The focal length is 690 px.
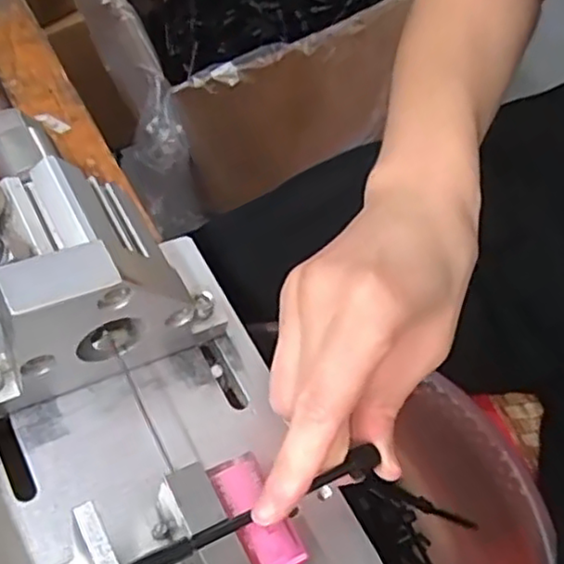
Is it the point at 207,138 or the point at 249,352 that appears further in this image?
the point at 207,138

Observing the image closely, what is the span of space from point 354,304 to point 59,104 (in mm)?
245

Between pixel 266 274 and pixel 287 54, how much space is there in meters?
0.337

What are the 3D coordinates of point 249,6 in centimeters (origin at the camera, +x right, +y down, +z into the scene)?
(-4.0, -34.3, 85.4)

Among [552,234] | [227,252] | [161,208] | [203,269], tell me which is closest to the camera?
[203,269]

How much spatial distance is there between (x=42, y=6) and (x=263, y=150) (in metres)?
0.385

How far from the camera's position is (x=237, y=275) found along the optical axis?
525 mm

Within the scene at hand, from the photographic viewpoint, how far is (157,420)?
27.6 cm

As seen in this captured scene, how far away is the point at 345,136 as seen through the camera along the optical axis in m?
0.910

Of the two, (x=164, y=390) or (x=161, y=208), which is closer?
(x=164, y=390)

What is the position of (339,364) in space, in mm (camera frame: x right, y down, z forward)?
(19, 27, 225)

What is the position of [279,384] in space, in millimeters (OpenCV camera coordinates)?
(-1, 38, 254)

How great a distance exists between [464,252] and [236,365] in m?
0.108

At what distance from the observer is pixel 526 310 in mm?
446

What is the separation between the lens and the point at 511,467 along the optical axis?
1.502ft

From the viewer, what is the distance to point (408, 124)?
312 millimetres

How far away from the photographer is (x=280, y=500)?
223 mm

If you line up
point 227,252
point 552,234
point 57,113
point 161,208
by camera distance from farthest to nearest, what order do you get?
point 161,208 > point 227,252 > point 552,234 > point 57,113

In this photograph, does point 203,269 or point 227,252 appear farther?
point 227,252

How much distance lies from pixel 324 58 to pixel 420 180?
0.535m

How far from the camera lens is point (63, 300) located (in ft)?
0.723

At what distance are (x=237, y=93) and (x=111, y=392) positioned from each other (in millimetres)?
559

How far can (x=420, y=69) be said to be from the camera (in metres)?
0.336
